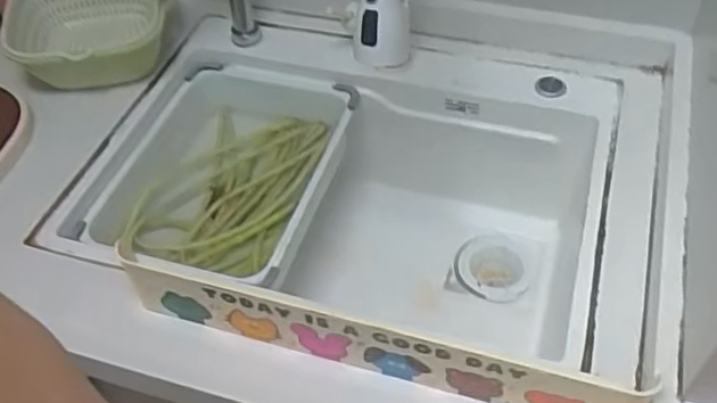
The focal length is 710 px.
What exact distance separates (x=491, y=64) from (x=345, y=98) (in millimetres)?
197

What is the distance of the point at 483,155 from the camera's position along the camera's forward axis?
3.129 ft

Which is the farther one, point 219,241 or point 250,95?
point 250,95

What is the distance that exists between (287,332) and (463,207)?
455 millimetres

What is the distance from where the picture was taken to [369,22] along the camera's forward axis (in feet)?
2.10

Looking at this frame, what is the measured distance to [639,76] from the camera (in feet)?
2.87

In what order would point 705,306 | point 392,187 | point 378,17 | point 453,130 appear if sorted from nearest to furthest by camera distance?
point 378,17 → point 705,306 → point 453,130 → point 392,187

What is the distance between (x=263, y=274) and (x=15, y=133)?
373 millimetres

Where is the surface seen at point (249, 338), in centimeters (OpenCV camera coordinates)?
(-10.3, 13.0, 67.4)

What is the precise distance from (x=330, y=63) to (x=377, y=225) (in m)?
0.26

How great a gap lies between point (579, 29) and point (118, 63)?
1.872 feet

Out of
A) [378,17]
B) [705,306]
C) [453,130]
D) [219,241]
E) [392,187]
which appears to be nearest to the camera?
[378,17]

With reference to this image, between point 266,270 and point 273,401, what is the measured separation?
0.557ft

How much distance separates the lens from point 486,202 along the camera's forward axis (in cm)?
101.3

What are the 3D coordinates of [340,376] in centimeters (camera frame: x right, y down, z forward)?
(-1.6, 16.1, 65.5)

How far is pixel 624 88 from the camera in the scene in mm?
863

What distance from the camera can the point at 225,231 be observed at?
86.1cm

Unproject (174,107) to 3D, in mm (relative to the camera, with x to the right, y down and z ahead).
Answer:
(-248, -127, 956)

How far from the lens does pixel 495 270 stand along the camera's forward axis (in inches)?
38.96

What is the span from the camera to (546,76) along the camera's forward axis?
2.979 feet

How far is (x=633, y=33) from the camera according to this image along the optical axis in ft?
2.83

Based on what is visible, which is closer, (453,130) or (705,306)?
(705,306)

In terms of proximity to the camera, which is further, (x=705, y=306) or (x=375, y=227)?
(x=375, y=227)
